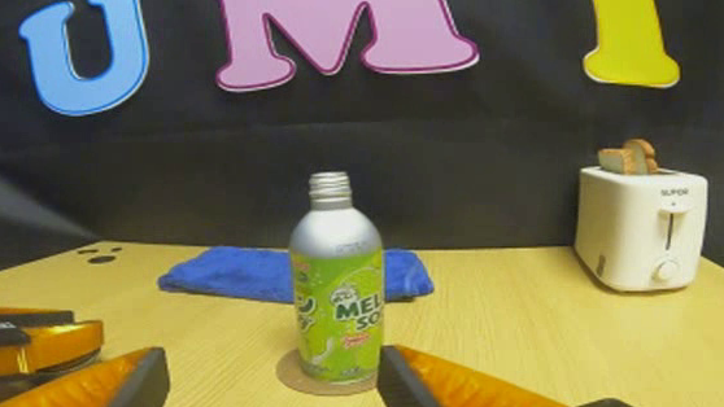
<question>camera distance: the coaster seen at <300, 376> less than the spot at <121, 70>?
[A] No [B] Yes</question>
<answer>B</answer>
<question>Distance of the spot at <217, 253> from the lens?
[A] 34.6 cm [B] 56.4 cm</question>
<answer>B</answer>
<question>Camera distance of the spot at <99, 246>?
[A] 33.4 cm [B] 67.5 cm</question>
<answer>B</answer>
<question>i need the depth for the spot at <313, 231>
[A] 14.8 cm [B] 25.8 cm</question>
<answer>B</answer>
